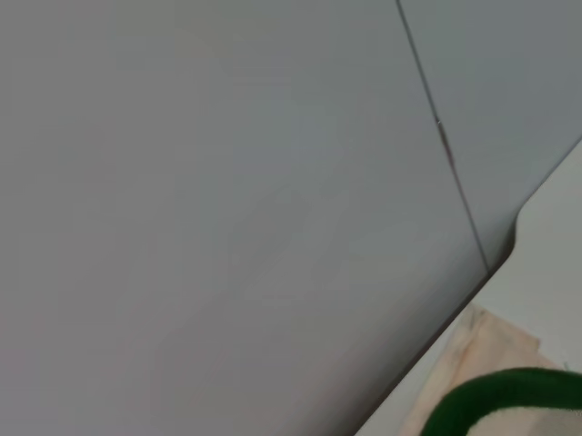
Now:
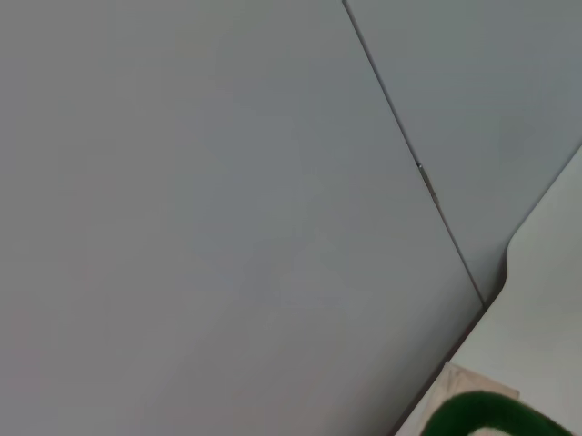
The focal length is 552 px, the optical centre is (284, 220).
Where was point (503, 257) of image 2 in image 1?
[511, 227]
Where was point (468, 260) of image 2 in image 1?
[477, 226]
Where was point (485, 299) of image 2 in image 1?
[490, 266]
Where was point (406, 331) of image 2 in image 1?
[409, 293]
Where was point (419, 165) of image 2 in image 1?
[438, 122]
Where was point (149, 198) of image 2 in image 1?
[165, 125]
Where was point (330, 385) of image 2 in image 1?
[331, 339]
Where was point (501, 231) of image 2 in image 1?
[512, 199]
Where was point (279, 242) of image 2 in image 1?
[292, 186]
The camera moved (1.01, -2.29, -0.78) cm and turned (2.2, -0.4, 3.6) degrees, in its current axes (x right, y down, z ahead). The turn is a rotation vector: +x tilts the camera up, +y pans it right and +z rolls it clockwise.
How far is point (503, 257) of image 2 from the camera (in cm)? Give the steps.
Match in image 1: (511, 227)
Lens distortion: small
Corrected for the turn = (511, 227) rotated by (-2.2, 0.4, -3.6) degrees = (516, 234)
Parallax in y = 234 - 257 = -23 px
Pixels from centre = 234 - 220 = 14 px
Depth = (focal length * move down - pixels from centre * move ahead) / parallax = (552 * (-2.29) - 14 * (-0.78)) / (-23) = (-1264.08 - (-10.92)) / (-23) = -1253.16 / (-23) = 54.5 cm
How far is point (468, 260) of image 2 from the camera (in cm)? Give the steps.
Match in image 1: (477, 226)
Lens distortion: small
Corrected for the turn = (477, 226) rotated by (-2.2, 0.4, -3.6) degrees = (482, 235)
Parallax in y = 235 - 260 = -25 px
Pixels from centre = 235 - 220 = 15 px
Depth = (focal length * move down - pixels from centre * move ahead) / parallax = (552 * (-2.29) - 15 * (-0.78)) / (-25) = (-1264.08 - (-11.7)) / (-25) = -1252.38 / (-25) = 50.1 cm
